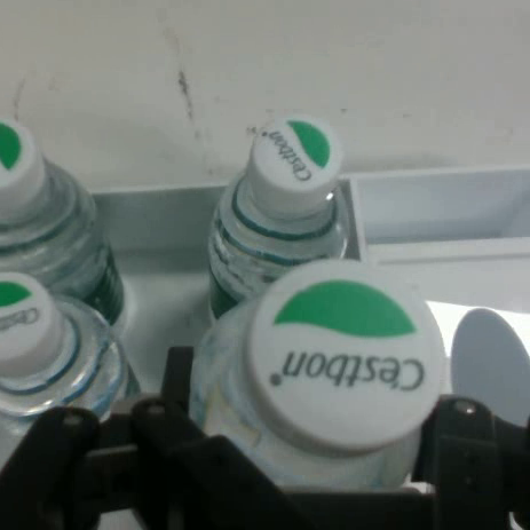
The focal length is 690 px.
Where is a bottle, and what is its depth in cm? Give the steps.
Position in the image: (281, 218)
Endpoints: (212, 218), (347, 212)
Size in pixels = sqrt((347 - 212)^2 + (218 - 212)^2) = 135 px
Physical size ≈ 5.6 cm
Depth = focal length * physical size / size in pixels = 690 * 5.6 / 135 = 28.6 cm
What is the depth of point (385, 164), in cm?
45.9
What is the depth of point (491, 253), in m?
0.35
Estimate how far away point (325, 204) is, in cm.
26.1
